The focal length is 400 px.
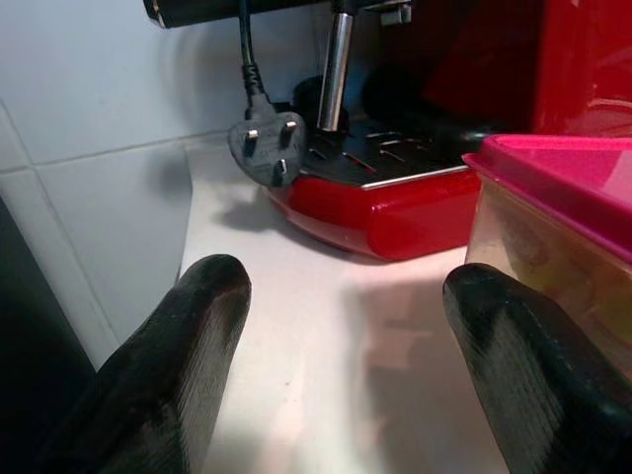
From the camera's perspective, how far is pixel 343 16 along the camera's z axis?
0.621 ft

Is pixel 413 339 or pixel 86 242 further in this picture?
pixel 86 242

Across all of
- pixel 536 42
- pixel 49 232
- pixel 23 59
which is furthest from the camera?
pixel 49 232

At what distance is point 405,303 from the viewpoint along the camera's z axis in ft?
0.631

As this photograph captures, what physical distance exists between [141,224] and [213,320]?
15.56 inches

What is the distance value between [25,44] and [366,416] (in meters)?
0.413

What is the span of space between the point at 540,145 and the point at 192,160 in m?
0.357

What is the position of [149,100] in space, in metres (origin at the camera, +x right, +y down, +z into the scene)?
(-0.164, -0.133, 0.385)

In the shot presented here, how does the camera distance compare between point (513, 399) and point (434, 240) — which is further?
point (434, 240)

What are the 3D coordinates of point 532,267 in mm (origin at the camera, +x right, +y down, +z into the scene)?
(60, 8, 109)

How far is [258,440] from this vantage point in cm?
13.6

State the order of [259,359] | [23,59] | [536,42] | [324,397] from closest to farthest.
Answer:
[324,397] < [259,359] < [536,42] < [23,59]

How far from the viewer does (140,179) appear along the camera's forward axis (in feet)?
1.354

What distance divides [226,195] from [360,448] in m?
0.273

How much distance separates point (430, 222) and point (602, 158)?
0.321 ft

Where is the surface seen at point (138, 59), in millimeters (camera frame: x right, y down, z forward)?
(-168, -166, 370)

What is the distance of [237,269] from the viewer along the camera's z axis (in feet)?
0.314

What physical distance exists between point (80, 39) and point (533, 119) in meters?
0.376

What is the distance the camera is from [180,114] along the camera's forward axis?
396 mm

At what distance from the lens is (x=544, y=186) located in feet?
0.317

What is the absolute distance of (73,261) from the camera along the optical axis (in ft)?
1.411

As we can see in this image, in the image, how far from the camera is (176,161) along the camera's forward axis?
1.357 feet

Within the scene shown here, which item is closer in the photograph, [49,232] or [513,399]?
[513,399]
